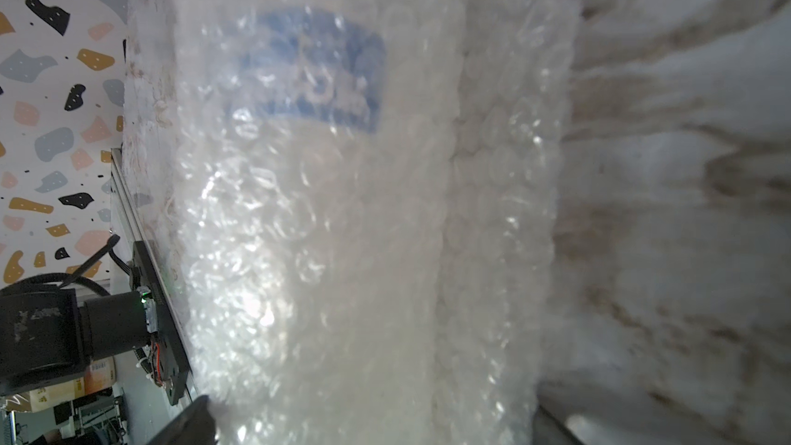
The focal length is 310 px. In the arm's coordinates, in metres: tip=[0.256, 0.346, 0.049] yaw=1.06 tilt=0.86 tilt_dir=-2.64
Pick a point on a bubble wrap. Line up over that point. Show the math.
Bubble wrap: pixel (522, 19)
Spot straight below the gripper: (426, 372)
Error right in the picture ≈ 0.033 m
Error up in the picture ≈ 0.107 m
Picture right, in the arm's axes = (cos(yaw), sin(yaw)) = (cos(1.06), sin(1.06)) = (0.489, 0.872)
Picture up, in the arm's axes = (-sin(yaw), cos(yaw)) = (-0.872, 0.489)
Move = error right × picture right + error up × picture up = 0.033 × (0.489, 0.872) + 0.107 × (-0.872, 0.489) = (-0.077, 0.081) m
New position = tip + move = (0.256, 0.346) + (-0.077, 0.081) = (0.179, 0.427) m
Length of the move = √((-0.077)² + 0.081²) = 0.112 m
Already lined up (within 0.02 m)? 0.112 ≥ 0.02, so no
